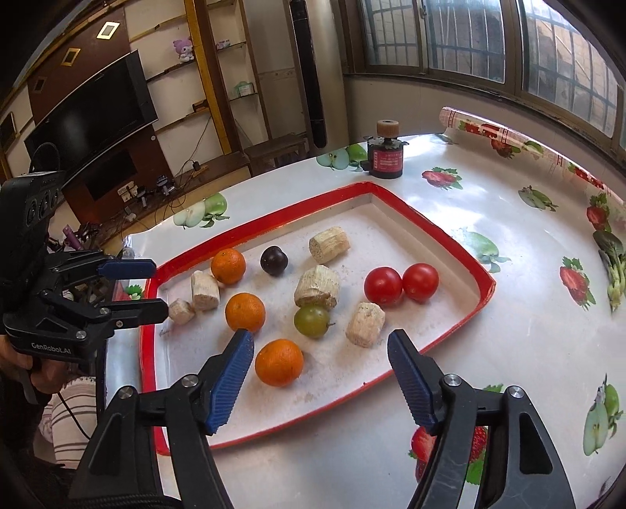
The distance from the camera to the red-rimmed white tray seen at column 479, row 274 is 18 centimeters.
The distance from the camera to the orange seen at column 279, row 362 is 15 centimeters.
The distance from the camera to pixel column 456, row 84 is 87 centimeters.
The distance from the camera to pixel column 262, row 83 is 152 centimeters.
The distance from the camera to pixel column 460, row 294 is 19 centimeters.
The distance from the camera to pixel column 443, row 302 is 19 centimeters.
